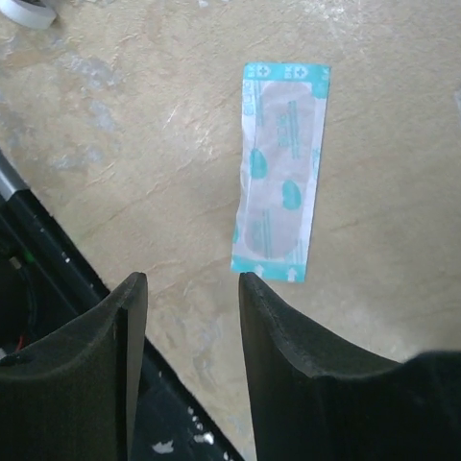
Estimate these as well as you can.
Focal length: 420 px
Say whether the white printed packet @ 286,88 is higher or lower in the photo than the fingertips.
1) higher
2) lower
1) higher
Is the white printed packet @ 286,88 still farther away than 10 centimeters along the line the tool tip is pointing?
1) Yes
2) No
2) No
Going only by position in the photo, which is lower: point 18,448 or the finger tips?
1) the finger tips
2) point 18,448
2) point 18,448
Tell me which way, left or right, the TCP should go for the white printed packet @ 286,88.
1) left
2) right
2) right
